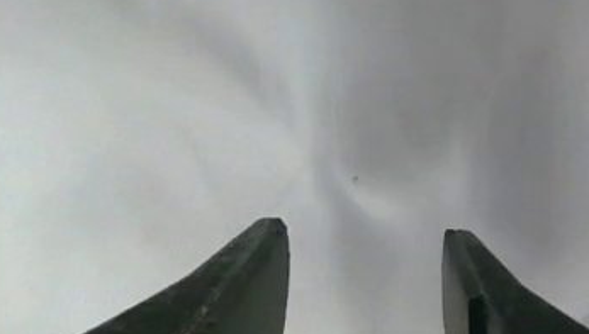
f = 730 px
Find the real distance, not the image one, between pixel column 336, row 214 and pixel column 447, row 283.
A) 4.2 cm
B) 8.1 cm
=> A) 4.2 cm
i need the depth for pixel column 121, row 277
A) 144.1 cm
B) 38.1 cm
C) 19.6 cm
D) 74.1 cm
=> C) 19.6 cm
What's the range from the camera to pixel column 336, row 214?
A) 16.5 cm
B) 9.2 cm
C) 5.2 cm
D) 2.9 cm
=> A) 16.5 cm
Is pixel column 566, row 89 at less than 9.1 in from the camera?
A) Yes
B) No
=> A) Yes
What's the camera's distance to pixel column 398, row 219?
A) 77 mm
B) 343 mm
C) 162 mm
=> C) 162 mm
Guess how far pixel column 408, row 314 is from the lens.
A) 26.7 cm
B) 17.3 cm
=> B) 17.3 cm
